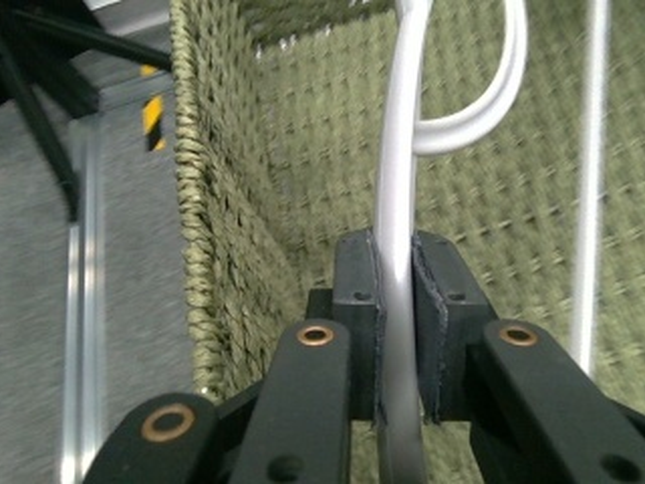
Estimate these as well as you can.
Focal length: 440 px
Operator: Which is closer to where the photo was taken from, the basket wall at pixel (220,202) or the surface at (224,355)?
Robot: surface at (224,355)
Operator: Which is closer to where the photo was taken from, the surface at (109,194) or the surface at (172,297)?
Robot: surface at (172,297)
Operator: Which is closer to where the photo was taken from, the surface at (392,238) or the surface at (3,146)?
Robot: surface at (392,238)
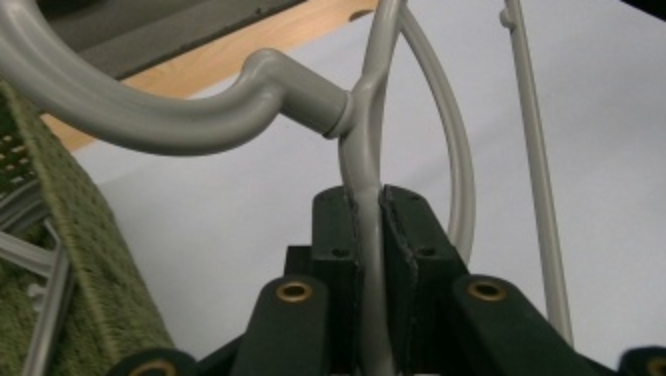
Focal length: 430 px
Operator: Which is closer to where the photo was taken from, the surface at (653,67) or the surface at (209,141)?
Robot: surface at (209,141)
Operator: Which is closer to where the photo was taken from, the surface at (201,321) or the surface at (525,371)?
Robot: surface at (525,371)
Operator: Which is closer to where the photo was taken from, the surface at (173,263) or the surface at (131,129)?
Robot: surface at (131,129)
